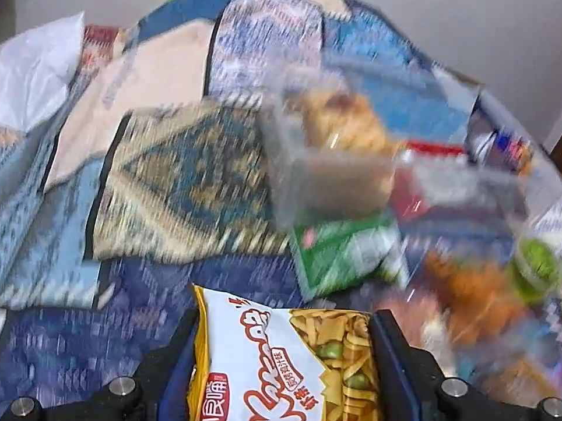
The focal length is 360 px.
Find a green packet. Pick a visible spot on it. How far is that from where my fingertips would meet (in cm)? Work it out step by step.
Where the fingertips would meet: at (290, 319), depth ≈ 13.1 cm
Green packet: at (340, 253), depth ≈ 20.9 cm
Forward = object depth - fingertip depth = 20.9 - 13.1 = 7.8 cm
Right of the fingertips ≈ 2.9 cm
Down from the fingertips ≈ -1.9 cm
Straight-line distance = sqrt(forward^2 + right^2 + down^2) = sqrt(7.8^2 + 2.9^2 + (-1.9)^2) = 8.5 cm
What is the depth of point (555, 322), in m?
0.23
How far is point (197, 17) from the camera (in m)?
0.52
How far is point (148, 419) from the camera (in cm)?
6.7
